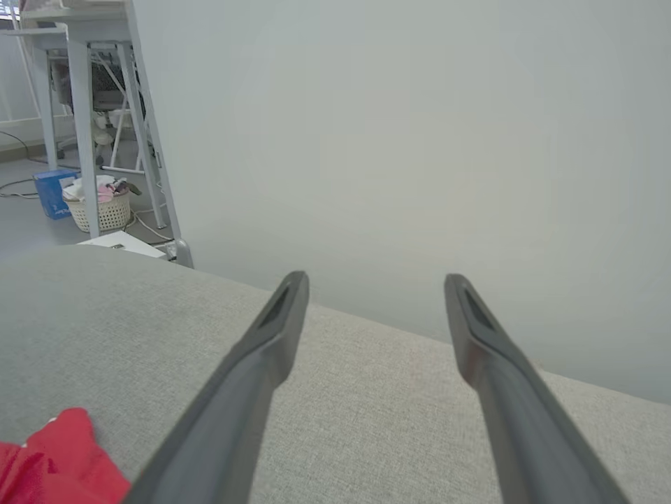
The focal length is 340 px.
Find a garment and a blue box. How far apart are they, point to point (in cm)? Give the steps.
Garment: at (55, 471), depth: about 22.5 cm
Blue box: at (52, 180), depth: about 153.7 cm
Offset in the image plane: about 131.0 cm
Depth offset = 153.7 - 22.5 = 131.2 cm
Distance = sqrt(offset in the image plane^2 + depth offset^2) = sqrt(131.0^2 + 131.2^2) = 185.4 cm
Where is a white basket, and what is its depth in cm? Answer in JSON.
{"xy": [114, 214], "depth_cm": 145.8}
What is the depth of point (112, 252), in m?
0.580
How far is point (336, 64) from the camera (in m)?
0.509
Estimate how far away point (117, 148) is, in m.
2.333
